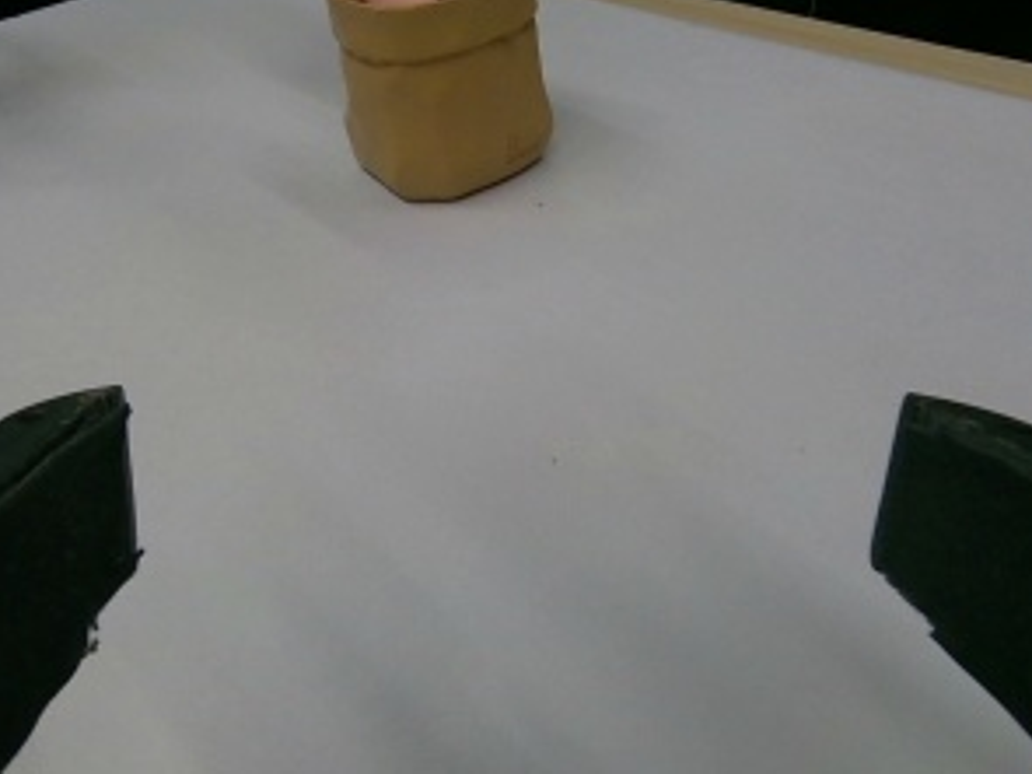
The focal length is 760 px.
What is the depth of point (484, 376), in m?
0.229
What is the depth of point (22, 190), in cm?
35.3
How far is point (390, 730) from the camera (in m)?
0.156
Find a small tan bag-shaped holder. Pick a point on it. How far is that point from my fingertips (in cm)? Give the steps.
Where the fingertips would meet: pixel (485, 398), depth ≈ 11.2 cm
Small tan bag-shaped holder: pixel (446, 82), depth ≈ 27.3 cm
Ahead = object depth - fingertip depth = 27.3 - 11.2 = 16.1 cm
Right of the fingertips ≈ -0.2 cm
Down from the fingertips ≈ -10.4 cm
Straight-line distance = sqrt(ahead^2 + right^2 + down^2) = sqrt(16.1^2 + (-0.2)^2 + (-10.4)^2) = 19.2 cm
